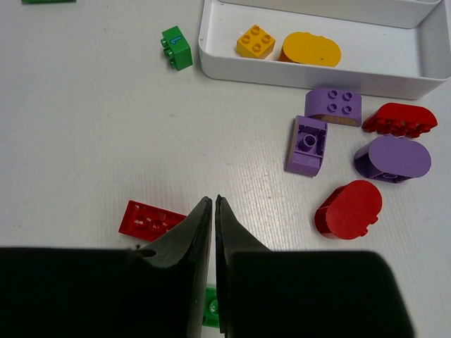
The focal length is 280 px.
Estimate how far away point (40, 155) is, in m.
0.293
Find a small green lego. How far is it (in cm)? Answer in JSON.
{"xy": [177, 51], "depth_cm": 29.2}
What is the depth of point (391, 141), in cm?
27.5
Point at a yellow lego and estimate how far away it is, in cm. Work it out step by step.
Location: (256, 45)
Opposite edges: (244, 34), (266, 56)
Apparent span = √((266 − 244)² + (56 − 34)²) = 31 px
Real span ≈ 3.4 cm
Depth = focal length × real span / apparent span = 280 × 3.4 / 31 = 30.7 cm
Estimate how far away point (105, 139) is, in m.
0.299
